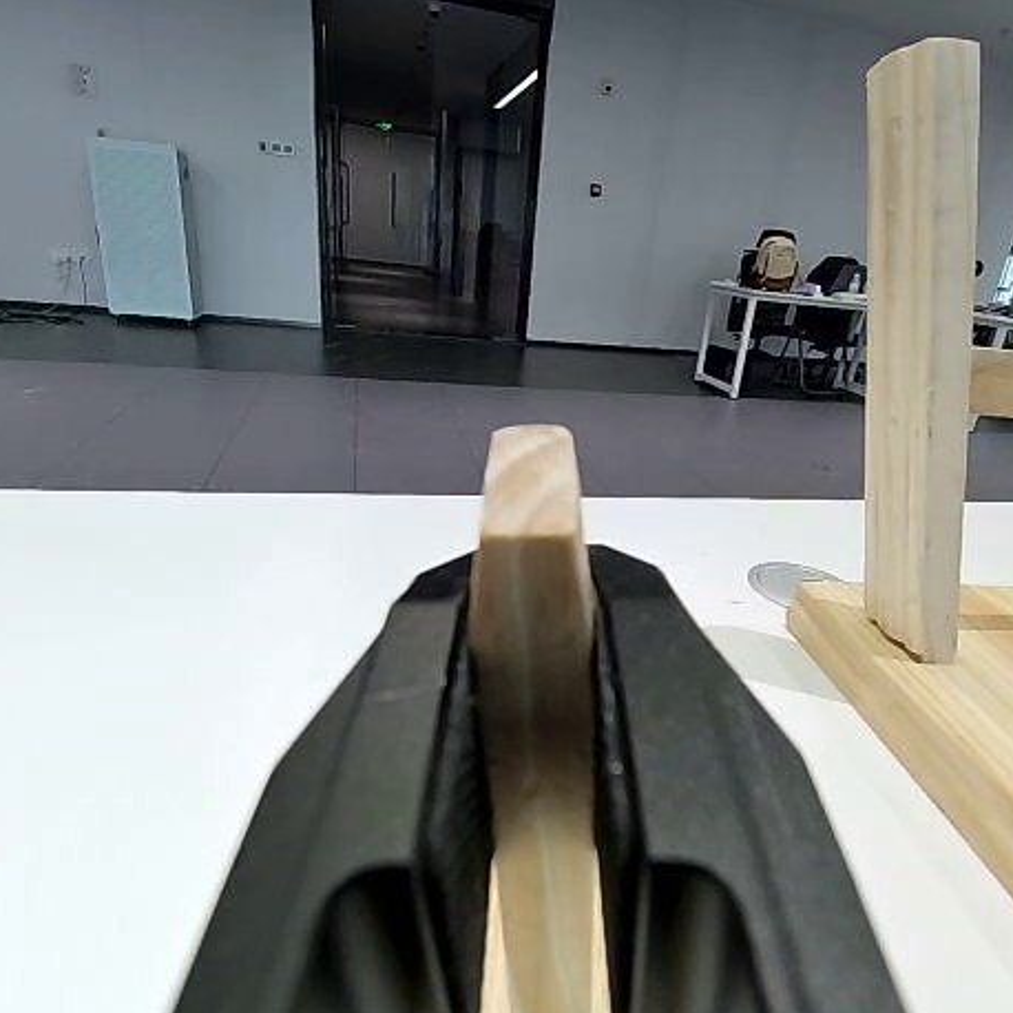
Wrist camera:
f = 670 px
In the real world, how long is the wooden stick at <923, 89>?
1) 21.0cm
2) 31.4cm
1)
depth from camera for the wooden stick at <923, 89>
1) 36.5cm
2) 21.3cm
2)
